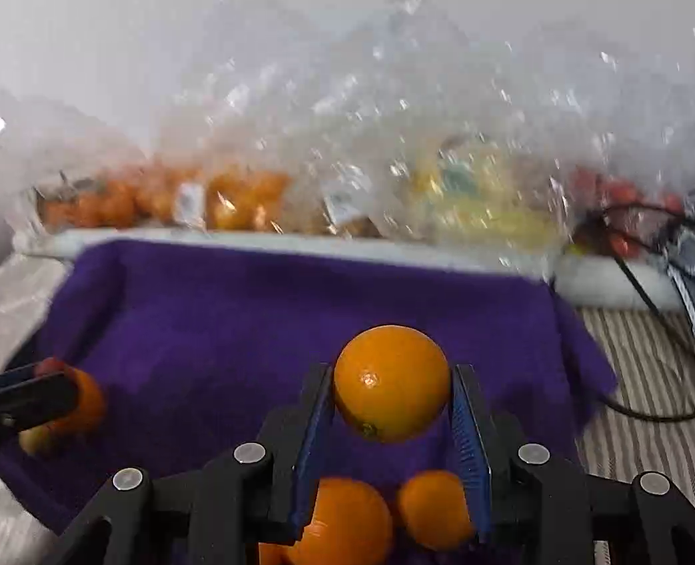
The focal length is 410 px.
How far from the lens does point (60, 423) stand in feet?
0.608

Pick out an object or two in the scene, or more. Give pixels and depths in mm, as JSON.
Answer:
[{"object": "round orange mandarin", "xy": [392, 391], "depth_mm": 103}]

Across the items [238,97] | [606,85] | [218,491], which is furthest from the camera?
[238,97]

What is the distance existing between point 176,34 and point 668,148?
1.633 ft

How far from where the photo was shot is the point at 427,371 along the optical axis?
4.19 inches

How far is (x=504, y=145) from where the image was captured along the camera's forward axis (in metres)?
0.262

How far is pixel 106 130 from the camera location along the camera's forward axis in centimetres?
36.6

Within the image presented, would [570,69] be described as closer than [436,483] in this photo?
No

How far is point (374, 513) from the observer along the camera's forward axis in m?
0.127

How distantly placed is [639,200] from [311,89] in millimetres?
276

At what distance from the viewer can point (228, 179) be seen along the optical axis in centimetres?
35.9

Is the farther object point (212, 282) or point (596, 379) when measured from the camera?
point (212, 282)

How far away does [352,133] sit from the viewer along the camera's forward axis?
31.5 cm

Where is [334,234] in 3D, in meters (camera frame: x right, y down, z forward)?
(-0.009, -0.034, 0.295)

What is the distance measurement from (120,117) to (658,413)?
594mm

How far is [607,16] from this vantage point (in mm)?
259

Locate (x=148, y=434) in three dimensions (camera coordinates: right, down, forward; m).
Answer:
(-0.114, 0.085, 0.200)

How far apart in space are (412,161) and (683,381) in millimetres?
237
